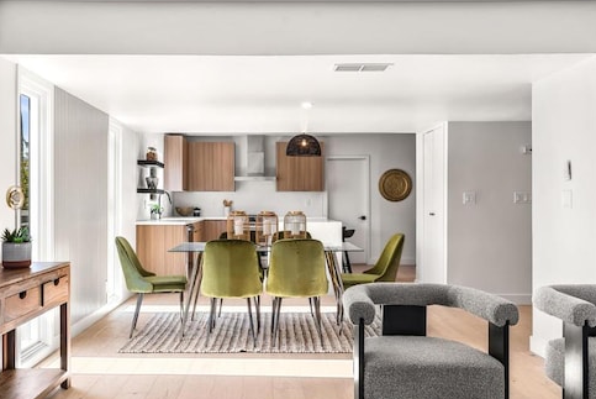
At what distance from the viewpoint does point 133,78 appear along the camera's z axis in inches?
160

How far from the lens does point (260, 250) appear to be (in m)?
4.87

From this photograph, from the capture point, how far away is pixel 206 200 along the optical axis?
9478mm

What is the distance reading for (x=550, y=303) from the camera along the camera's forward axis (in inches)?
98.8

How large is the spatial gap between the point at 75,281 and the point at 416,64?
10.7 ft

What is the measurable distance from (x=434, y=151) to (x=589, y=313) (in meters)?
4.85

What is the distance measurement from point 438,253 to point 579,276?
2.96 metres

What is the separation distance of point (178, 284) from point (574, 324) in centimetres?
321

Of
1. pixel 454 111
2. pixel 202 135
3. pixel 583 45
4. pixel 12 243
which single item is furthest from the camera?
pixel 202 135

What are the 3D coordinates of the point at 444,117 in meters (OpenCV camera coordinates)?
(1.60, -0.89, 6.19)

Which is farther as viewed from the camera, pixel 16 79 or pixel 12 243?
pixel 16 79

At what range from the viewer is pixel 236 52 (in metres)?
3.44

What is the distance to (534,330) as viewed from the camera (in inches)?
171

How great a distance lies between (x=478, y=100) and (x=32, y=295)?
159 inches

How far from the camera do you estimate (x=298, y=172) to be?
30.8 ft

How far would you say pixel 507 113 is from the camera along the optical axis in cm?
584

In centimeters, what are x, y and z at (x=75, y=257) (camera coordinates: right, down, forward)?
(-190, 50, 466)

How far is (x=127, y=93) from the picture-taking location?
465 cm

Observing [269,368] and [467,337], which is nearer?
[269,368]

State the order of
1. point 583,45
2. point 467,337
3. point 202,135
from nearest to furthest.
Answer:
point 583,45 < point 467,337 < point 202,135

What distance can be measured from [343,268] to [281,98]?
104 inches

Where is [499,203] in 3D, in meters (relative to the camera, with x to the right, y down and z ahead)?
(2.28, 0.04, 6.46)

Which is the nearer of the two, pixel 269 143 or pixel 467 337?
pixel 467 337
